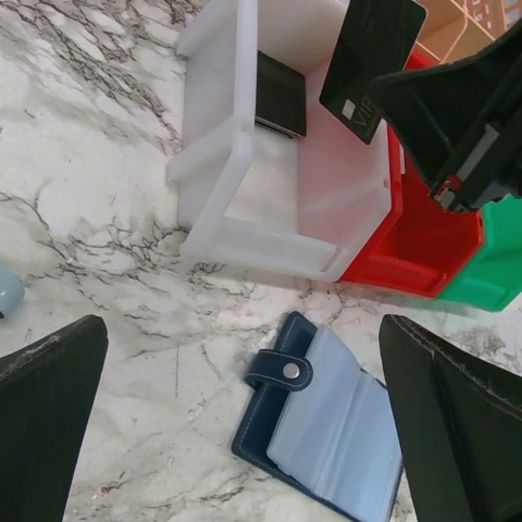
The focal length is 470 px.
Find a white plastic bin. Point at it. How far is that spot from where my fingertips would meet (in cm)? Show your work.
Where the fingertips would meet: pixel (244, 326), depth ~ 14.9 cm
White plastic bin: pixel (284, 209), depth ~ 34.6 cm
Ahead = object depth - fingertip depth = 34.6 - 14.9 = 19.7 cm
Right of the fingertips ~ 2.0 cm
Down from the fingertips ~ -6.1 cm
Distance = sqrt(ahead**2 + right**2 + down**2) = sqrt(19.7**2 + 2.0**2 + (-6.1)**2) = 20.7 cm
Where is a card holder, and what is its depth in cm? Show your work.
Position in the image: (335, 446)
Edge pixels: (293, 486), (360, 369)
Size in pixels = sqrt((360 - 293)**2 + (486 - 369)**2) = 135 px
Real size ~ 9.7 cm
Distance from the camera = focal length * real size / size in pixels = 470 * 9.7 / 135 = 33.8 cm
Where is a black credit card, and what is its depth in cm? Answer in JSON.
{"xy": [383, 22], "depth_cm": 26.1}
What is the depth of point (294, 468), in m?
0.295
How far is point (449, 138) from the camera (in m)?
0.236
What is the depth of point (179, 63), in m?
0.312
